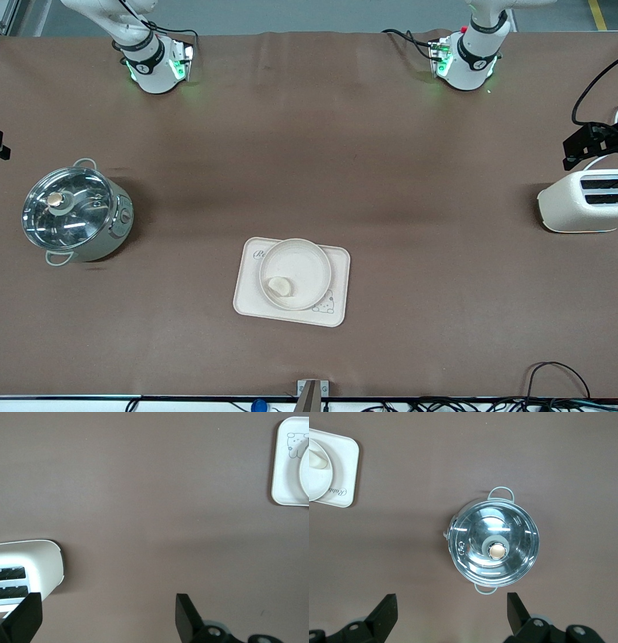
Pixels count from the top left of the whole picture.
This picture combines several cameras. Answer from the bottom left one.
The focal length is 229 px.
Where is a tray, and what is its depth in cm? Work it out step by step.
Pixel: (285, 466)
Endpoints: (290, 417), (290, 505)
Size in pixels = 505 - 417 = 88 px
Physical size: about 22.4 cm
Depth = focal length * physical size / size in pixels = 229 * 22.4 / 88 = 58.3 cm
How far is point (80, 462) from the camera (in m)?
0.61
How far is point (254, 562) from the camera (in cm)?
61.1
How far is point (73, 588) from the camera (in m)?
0.64
